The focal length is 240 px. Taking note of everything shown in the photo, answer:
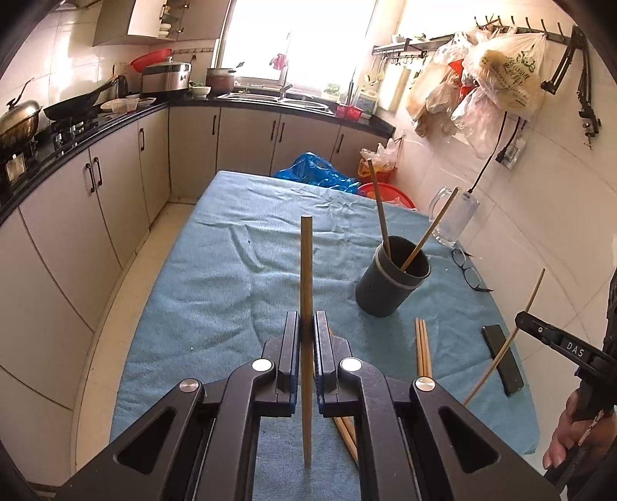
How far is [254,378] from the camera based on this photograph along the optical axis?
0.226 ft

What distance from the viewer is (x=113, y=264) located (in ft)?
2.91

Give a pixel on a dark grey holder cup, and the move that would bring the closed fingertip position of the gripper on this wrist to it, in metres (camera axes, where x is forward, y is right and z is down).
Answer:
[393, 281], offset (0.160, 0.112, -0.003)

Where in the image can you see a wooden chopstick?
(306, 270)

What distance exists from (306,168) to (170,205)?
1.17m

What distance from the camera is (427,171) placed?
96.1 cm

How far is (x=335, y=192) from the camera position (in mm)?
605

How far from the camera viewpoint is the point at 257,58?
136.5cm

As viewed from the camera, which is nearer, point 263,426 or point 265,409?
point 265,409

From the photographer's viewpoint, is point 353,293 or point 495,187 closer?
point 353,293

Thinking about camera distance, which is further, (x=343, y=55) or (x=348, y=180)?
(x=343, y=55)

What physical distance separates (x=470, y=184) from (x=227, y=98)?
142.6cm

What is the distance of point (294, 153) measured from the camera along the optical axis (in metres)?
1.39

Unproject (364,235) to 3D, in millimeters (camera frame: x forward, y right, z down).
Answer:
(492, 121, -46)

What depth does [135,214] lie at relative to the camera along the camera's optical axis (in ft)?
3.45

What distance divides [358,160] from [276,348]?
1.55 m

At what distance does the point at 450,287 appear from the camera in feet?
1.46

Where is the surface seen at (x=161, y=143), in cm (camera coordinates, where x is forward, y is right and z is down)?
(114.6, -90.1, -70.8)

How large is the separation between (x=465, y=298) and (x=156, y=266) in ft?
4.54
